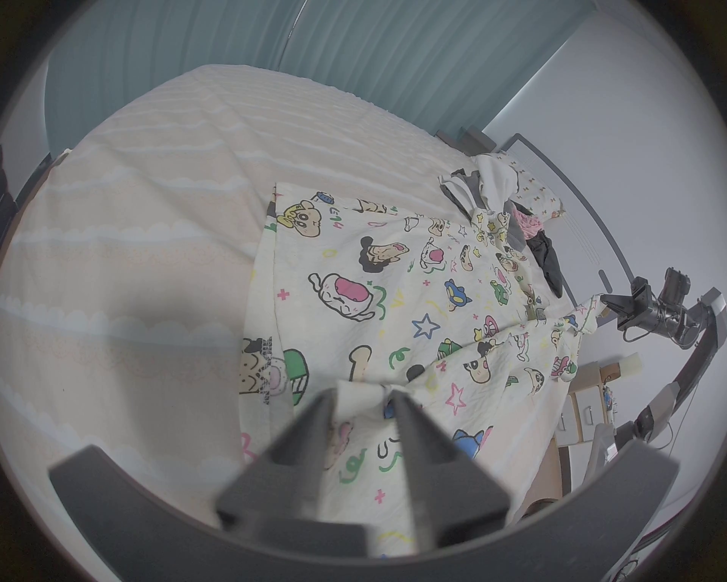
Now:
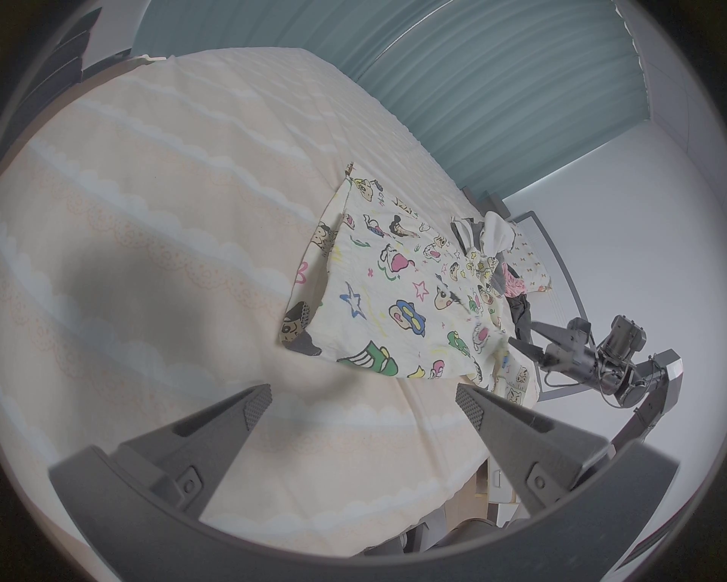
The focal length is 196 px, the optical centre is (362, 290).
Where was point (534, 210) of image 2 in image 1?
[520, 132]
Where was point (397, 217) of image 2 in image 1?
[365, 240]
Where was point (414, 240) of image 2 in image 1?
[402, 260]
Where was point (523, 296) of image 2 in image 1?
[541, 233]
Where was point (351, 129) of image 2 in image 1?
[274, 129]
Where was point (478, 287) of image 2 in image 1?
[497, 256]
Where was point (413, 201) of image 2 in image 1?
[385, 185]
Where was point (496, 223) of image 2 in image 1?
[493, 168]
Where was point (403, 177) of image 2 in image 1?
[362, 157]
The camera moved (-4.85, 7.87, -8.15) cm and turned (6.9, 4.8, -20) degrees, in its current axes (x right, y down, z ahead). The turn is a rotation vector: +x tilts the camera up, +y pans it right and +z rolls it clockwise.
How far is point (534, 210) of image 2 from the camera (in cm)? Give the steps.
Same point in image 1: (520, 132)
Lens distortion: too large to triangulate
Estimated depth: about 133.9 cm
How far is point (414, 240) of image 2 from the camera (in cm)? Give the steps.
Same point in image 1: (402, 260)
Lens distortion: small
Without the rotation = (402, 260) rotated by (-6.9, -4.8, 20) degrees = (389, 296)
Shift in y = 296 - 240 = 56 px
Pixels from centre = 296 - 290 = 6 px
Depth = (focal length * move down - pixels from centre * move ahead) / shift = (196 * 7.87 - 6 * (-8.15)) / 56 = (1542.52 - (-48.9)) / 56 = 1591.42 / 56 = 28.4 cm
